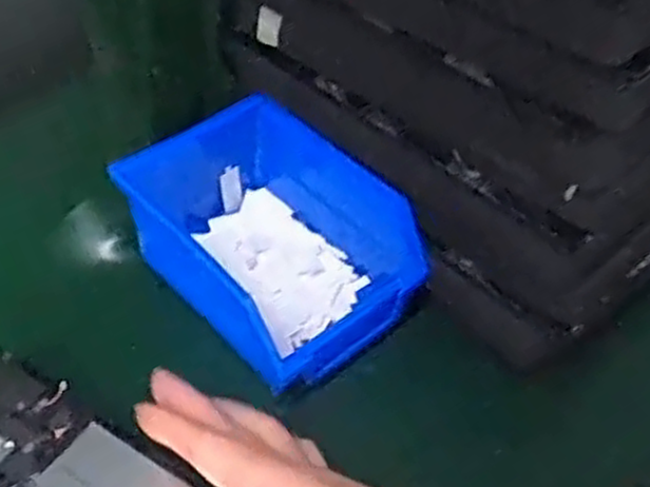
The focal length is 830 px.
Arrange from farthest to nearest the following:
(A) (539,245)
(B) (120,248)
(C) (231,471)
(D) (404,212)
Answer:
(B) (120,248) > (D) (404,212) > (A) (539,245) > (C) (231,471)

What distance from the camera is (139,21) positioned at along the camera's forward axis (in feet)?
1.313

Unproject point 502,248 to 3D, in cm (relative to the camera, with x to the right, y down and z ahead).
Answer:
(8.4, 0.2, 39.7)

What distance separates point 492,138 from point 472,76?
0.098ft

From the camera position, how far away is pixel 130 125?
438 millimetres

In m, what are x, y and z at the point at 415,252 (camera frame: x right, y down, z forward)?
(0.047, 0.005, 0.439)

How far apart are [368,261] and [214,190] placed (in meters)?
0.102

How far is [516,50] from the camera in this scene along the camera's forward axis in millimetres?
339

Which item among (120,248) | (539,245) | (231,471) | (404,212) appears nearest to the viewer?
(231,471)

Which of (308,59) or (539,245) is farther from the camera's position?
(308,59)

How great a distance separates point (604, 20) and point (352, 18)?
0.428ft

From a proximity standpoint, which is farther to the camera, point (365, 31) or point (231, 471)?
point (365, 31)

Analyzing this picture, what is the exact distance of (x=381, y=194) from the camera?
1.441 ft

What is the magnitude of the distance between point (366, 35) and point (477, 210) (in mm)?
98

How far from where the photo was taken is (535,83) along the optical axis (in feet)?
1.121

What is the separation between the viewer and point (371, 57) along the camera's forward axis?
15.76 inches

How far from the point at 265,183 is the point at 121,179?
4.20 inches

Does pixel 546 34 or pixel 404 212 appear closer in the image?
pixel 546 34

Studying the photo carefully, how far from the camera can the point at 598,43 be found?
0.313 m

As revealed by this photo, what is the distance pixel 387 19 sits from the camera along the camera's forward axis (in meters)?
0.379

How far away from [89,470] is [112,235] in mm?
163

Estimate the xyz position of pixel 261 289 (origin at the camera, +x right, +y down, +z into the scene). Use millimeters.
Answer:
(-35, 25, 456)

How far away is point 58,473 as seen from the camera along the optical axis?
0.358 metres
